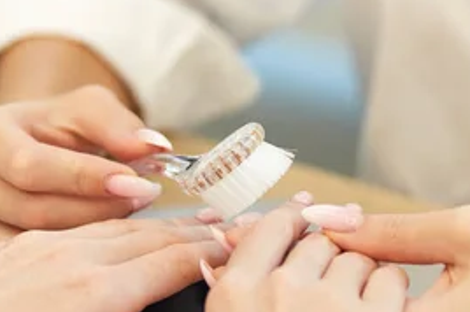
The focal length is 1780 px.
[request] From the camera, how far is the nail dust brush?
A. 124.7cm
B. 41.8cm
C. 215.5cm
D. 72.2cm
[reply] D.
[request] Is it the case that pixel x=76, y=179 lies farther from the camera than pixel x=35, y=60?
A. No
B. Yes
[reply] A.
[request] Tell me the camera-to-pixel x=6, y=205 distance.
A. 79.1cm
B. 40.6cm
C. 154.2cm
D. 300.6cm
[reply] A.
